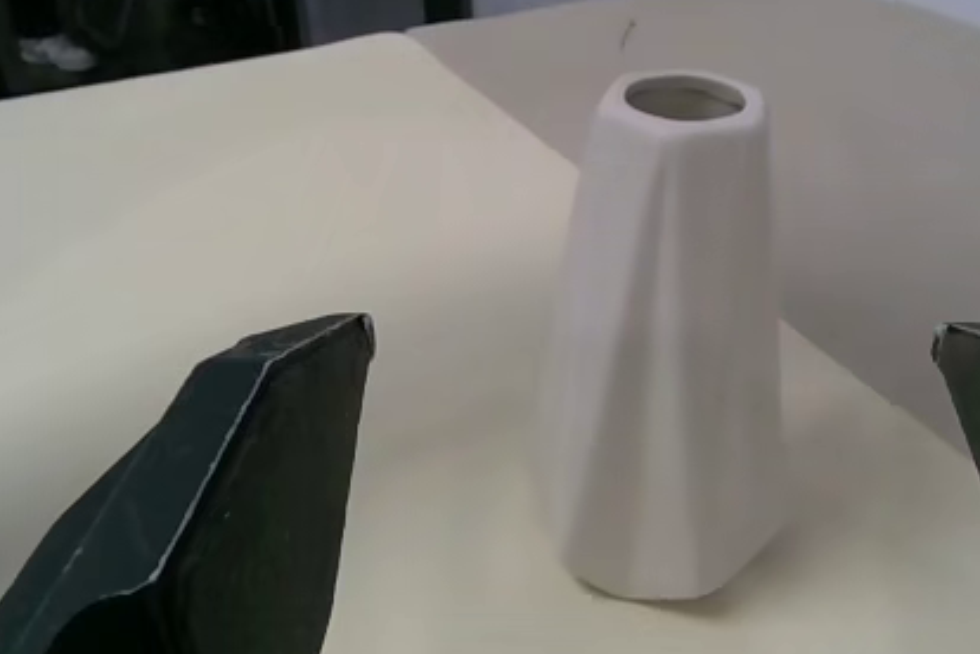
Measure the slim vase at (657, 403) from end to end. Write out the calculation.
Physical size ≈ 14.9 cm
Opposite edges: (641, 77), (667, 598)
Apparent size = √((667 − 641)² + (598 − 77)²) = 522 px
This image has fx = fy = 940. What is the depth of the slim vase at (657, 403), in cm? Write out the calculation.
Depth = focal length × physical size / apparent size = 940 × 14.9 / 522 = 26.8 cm
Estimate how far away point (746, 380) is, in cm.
25.6
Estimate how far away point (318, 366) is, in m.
0.085
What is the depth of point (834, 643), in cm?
27.8
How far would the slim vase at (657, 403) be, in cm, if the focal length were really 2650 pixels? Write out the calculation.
Depth = focal length × physical size / apparent size = 2650 × 14.9 / 522 = 75.6 cm
